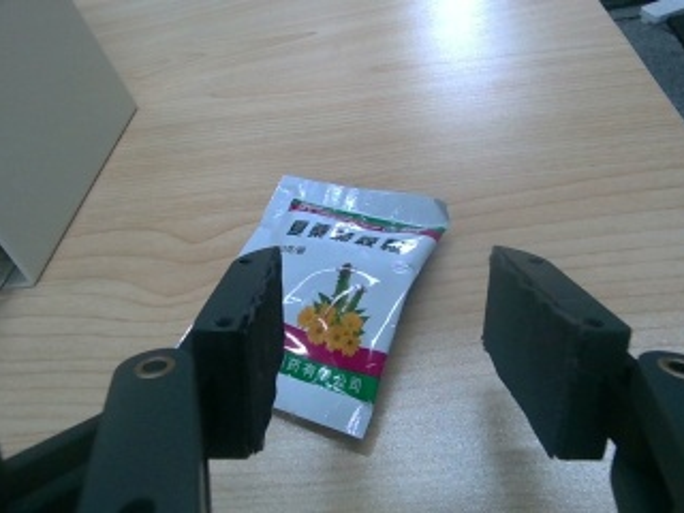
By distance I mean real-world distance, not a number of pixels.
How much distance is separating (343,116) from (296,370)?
13.1 centimetres

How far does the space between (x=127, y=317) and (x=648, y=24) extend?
159.0cm

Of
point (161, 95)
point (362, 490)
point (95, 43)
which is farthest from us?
point (161, 95)

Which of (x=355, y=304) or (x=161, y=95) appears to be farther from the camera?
(x=161, y=95)

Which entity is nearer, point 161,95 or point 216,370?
point 216,370

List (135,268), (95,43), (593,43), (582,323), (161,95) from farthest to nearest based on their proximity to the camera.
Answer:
(161,95) → (95,43) → (593,43) → (135,268) → (582,323)

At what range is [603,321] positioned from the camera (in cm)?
6.6

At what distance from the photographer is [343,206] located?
0.567 ft

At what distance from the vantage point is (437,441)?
0.123 metres

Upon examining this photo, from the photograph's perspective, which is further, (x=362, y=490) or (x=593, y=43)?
(x=593, y=43)

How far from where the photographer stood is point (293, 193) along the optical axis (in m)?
0.184

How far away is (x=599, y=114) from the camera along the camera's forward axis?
18.6 cm

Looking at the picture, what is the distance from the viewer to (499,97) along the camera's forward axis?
0.674 ft

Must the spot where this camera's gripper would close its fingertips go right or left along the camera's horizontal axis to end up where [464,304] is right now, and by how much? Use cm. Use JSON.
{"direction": "right", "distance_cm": 2.9}

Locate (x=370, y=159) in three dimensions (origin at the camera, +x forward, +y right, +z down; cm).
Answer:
(19.8, 1.2, -4.1)

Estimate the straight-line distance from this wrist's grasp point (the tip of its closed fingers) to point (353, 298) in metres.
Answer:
0.031

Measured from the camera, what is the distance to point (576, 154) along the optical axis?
0.175 m

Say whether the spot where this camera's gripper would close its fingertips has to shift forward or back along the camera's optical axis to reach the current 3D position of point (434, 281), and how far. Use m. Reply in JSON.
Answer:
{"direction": "forward", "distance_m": 0.042}

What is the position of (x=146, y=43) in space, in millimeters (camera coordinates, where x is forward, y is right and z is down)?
(323, -136, -148)

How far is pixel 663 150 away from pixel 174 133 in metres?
0.220

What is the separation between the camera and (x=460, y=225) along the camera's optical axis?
0.545 feet

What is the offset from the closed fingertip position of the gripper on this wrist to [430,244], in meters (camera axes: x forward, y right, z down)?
(0.040, 0.019, -0.010)

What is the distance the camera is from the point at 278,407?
133 millimetres

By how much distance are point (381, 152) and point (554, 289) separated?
0.134 m

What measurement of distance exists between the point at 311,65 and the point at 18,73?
13.7cm

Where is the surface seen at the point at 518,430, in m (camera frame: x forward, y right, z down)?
(0.121, 0.046, 0.046)

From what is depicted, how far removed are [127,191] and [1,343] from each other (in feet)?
0.268
